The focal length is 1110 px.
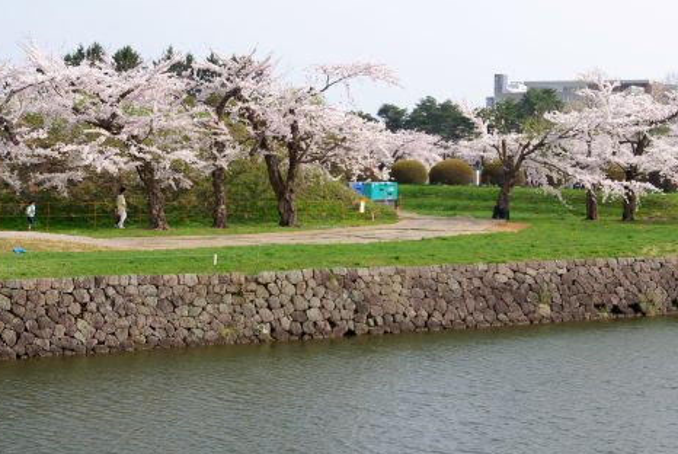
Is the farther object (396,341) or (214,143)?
(214,143)

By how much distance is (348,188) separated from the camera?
61583mm

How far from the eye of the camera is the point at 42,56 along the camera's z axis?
158 ft

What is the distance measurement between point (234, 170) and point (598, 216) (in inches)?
786

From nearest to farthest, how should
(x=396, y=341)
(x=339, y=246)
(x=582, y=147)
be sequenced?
(x=396, y=341) < (x=339, y=246) < (x=582, y=147)

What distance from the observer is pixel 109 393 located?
24.2 metres

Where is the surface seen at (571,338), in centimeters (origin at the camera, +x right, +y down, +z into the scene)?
(675, 324, 3218)

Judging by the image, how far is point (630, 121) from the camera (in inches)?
2288

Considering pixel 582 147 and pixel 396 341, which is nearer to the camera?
pixel 396 341

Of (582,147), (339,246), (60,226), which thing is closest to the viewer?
(339,246)

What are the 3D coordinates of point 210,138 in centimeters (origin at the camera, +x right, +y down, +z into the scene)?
(-583, -398, 5039)

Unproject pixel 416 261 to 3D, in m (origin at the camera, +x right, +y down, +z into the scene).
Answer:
(2.42, 1.06, 34.47)

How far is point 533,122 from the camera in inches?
2435

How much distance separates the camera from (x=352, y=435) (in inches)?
839

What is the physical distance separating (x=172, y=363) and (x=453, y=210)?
40.5 m

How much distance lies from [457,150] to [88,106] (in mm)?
23898

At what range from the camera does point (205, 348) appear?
2936 cm

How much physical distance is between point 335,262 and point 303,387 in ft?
27.5

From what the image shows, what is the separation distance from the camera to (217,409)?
2312 centimetres

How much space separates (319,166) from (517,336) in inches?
972

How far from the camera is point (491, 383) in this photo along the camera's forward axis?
25.8 metres

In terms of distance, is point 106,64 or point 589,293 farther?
point 106,64

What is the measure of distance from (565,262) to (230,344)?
1196 cm
